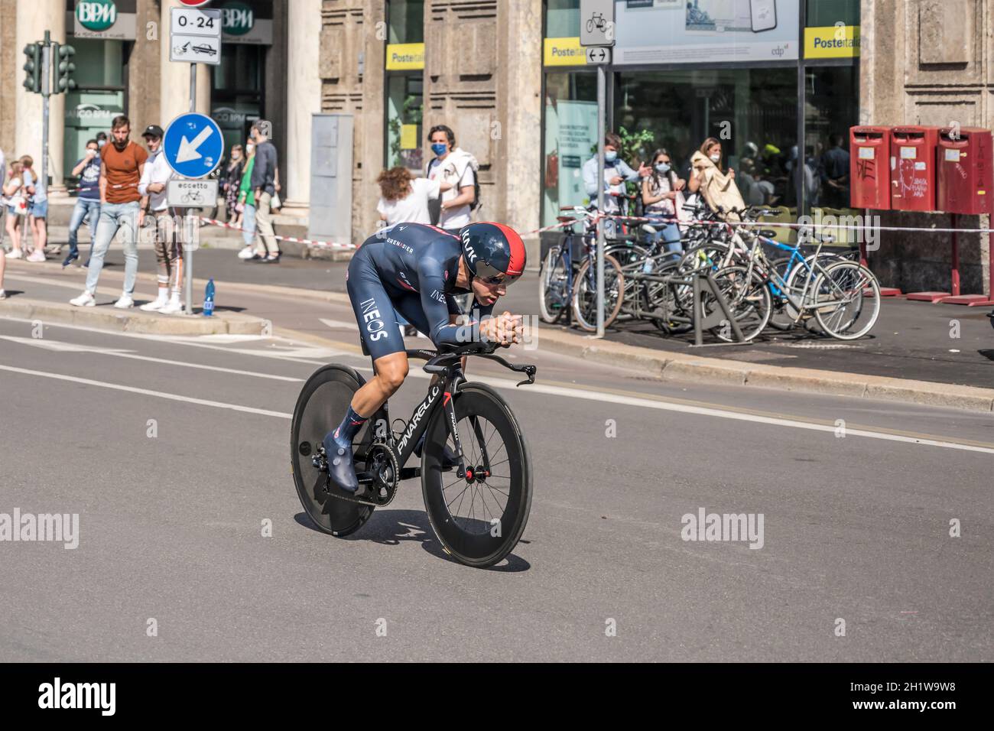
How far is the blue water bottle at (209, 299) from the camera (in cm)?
1570.3
